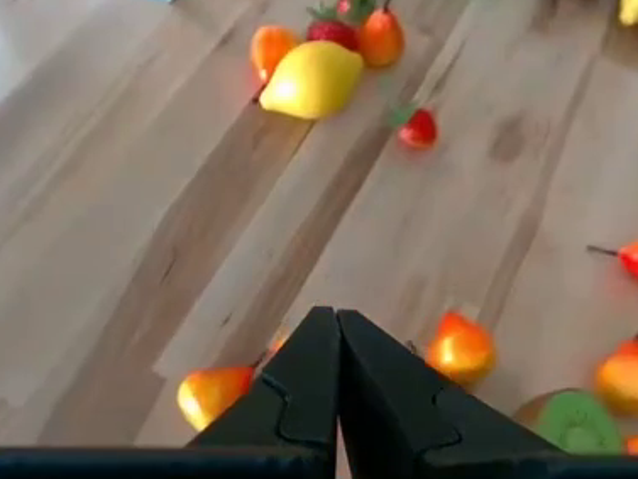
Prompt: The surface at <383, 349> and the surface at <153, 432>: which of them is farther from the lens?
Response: the surface at <153, 432>

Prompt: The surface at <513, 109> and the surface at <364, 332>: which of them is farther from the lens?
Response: the surface at <513, 109>

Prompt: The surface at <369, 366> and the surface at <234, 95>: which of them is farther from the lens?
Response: the surface at <234, 95>

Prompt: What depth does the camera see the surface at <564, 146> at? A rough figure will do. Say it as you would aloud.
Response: thirty-four centimetres

